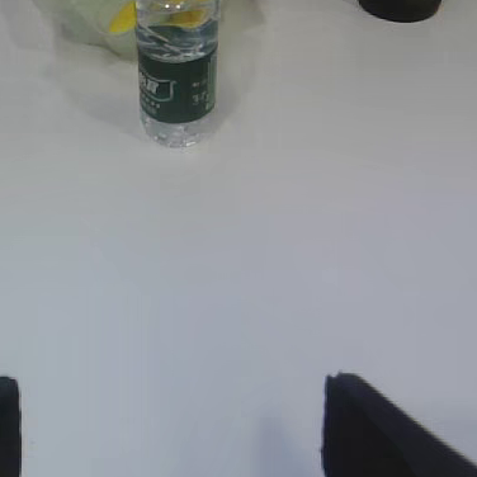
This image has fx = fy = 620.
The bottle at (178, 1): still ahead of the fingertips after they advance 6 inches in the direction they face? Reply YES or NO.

YES.

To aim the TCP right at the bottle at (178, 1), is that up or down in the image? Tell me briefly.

The gripper should go up.

